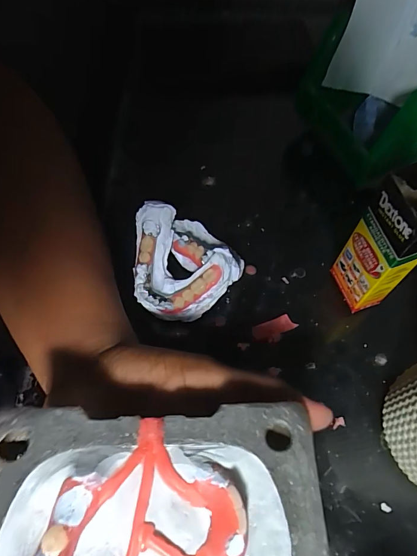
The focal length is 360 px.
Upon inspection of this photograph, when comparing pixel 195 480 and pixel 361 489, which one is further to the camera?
pixel 361 489

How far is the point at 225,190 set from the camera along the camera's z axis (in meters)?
0.325

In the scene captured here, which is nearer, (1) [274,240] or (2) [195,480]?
(2) [195,480]

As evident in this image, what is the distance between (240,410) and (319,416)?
39 millimetres

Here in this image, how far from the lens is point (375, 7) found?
28.6 cm

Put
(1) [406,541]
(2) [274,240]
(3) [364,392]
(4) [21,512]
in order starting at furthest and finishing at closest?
(2) [274,240] > (3) [364,392] > (1) [406,541] > (4) [21,512]

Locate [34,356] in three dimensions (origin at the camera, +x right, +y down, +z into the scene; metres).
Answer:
(-0.101, 0.047, 0.213)

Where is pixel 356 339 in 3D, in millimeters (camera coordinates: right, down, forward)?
(107, 45, 254)

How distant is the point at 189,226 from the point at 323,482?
203 mm

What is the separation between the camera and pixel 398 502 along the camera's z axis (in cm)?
20.2

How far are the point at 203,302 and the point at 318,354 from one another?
0.090 metres

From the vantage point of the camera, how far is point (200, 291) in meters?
0.248

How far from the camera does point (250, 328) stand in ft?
0.850

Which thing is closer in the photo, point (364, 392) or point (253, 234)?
point (364, 392)

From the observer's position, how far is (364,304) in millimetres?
255

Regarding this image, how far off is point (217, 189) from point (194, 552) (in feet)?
0.891

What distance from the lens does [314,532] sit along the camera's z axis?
0.119 metres

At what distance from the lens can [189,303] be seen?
0.818ft

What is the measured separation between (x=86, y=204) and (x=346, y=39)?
233 millimetres

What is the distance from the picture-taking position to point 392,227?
19.8 cm

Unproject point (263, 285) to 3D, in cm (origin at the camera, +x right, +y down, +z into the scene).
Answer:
(4.3, 0.7, 28.2)

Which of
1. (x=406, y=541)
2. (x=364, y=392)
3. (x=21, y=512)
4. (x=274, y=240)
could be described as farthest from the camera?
(x=274, y=240)

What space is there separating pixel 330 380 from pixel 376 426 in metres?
0.042
